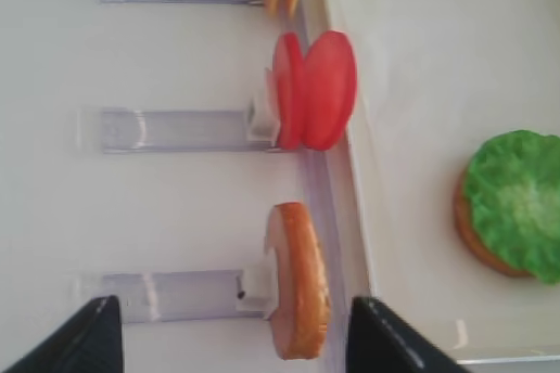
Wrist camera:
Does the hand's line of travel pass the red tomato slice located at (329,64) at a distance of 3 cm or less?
No
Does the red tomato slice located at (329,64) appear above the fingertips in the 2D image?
Yes.
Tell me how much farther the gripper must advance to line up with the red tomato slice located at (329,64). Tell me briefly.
Around 26.2 cm forward.
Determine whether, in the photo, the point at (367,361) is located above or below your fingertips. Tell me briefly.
In the photo, the point at (367,361) is below the fingertips.
